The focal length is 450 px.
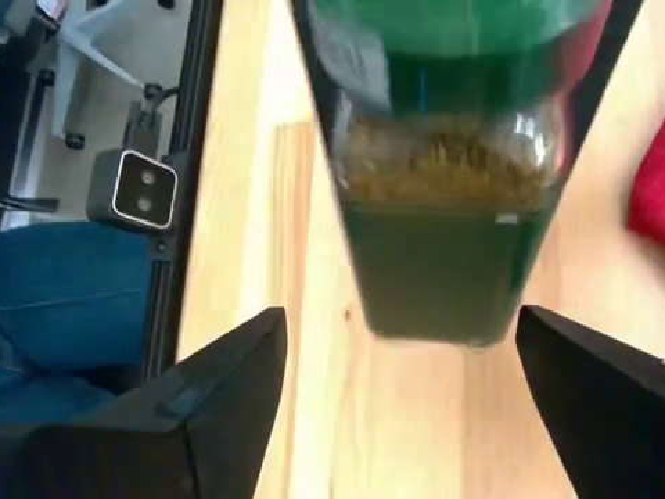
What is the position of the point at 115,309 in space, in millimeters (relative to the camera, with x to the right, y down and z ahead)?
(-280, 78, 598)

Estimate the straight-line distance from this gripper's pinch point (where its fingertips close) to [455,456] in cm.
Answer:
14.4

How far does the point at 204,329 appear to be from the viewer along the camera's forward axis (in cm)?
30.0

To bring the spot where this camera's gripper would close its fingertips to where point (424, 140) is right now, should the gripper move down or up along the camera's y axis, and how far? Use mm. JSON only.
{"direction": "up", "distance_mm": 36}

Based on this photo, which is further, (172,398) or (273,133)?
(273,133)

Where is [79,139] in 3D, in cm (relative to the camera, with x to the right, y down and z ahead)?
(-99.1, -43.3, 182.1)

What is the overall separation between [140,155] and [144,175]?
13 millimetres

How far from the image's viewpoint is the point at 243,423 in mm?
75

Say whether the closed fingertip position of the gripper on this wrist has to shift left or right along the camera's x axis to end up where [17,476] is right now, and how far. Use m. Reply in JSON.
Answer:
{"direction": "left", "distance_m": 0.042}

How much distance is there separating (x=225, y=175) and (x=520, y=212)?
27.0cm

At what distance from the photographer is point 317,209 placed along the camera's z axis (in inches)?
11.04

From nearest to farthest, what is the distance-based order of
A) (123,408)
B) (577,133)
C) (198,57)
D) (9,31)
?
(123,408) < (577,133) < (198,57) < (9,31)

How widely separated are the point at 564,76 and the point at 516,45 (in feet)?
0.04

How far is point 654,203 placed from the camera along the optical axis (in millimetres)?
184

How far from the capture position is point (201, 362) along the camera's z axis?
2.94 inches

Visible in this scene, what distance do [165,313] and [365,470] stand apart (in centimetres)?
16.8

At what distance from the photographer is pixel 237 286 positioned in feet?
0.97

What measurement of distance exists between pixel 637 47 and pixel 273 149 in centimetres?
21.6

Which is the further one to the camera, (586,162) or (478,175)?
(586,162)

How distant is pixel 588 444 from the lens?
0.254ft

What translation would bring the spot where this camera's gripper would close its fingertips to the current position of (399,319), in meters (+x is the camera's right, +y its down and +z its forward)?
(0.002, 0.001, 0.015)

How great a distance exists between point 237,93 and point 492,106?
0.981 ft

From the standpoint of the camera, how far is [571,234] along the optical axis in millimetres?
214

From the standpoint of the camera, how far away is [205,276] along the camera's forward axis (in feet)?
1.01

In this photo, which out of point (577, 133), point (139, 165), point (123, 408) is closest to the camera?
point (123, 408)

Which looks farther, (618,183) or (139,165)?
(139,165)

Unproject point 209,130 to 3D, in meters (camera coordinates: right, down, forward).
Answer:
(-0.089, -0.087, 0.336)
